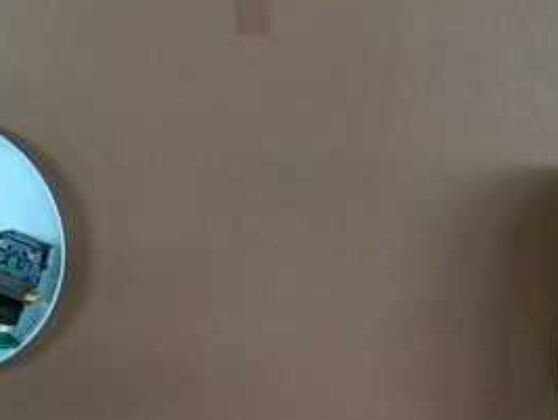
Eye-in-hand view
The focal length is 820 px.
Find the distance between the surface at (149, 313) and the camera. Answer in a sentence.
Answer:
The camera's distance to the surface at (149, 313) comes out to 23.0 in.
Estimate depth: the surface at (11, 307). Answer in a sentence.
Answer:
The surface at (11, 307) appears at a camera distance of 22.1 in.
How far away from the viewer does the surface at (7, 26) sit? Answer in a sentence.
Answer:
The camera's distance to the surface at (7, 26) comes out to 22.5 in.
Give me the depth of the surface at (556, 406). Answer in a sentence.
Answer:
The camera's distance to the surface at (556, 406) comes out to 22.7 in.
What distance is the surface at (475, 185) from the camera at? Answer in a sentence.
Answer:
Relative to the camera, the surface at (475, 185) sits at a depth of 22.3 in.
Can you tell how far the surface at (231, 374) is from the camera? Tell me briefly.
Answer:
The surface at (231, 374) sits 23.0 in from the camera.
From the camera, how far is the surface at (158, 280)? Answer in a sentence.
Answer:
From the viewpoint of this photo, the surface at (158, 280) is 22.9 in away.
